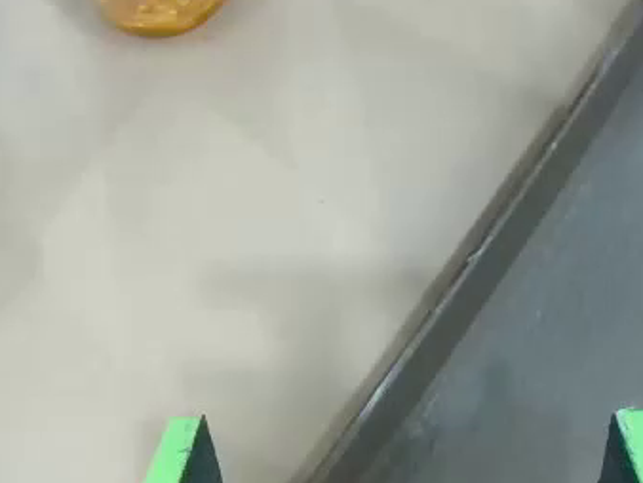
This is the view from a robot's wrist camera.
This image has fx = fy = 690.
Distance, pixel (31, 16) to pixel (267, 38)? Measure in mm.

Approx. 101 mm.

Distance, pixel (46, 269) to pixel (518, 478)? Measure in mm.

Approx. 193 mm.

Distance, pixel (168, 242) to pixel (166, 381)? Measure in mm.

Approx. 50 mm.

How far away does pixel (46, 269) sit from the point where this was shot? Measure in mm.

Approx. 247 mm.

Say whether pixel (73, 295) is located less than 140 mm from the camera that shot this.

Nope.

